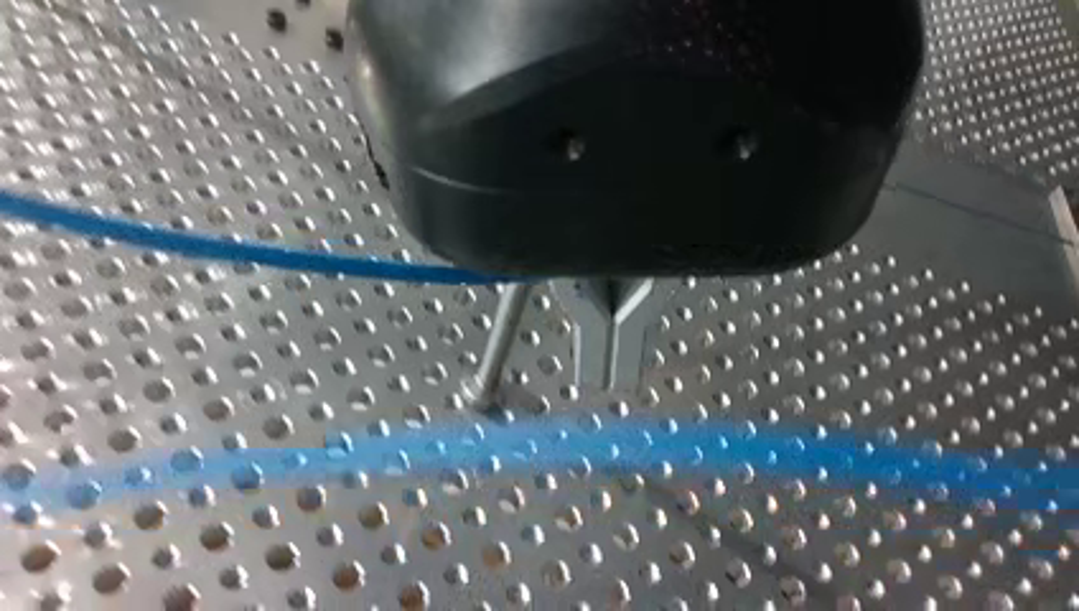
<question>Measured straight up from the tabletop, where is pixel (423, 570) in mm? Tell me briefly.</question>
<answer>It's 0 mm up.</answer>
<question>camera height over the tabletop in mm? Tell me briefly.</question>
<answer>The camera is at 235 mm.</answer>
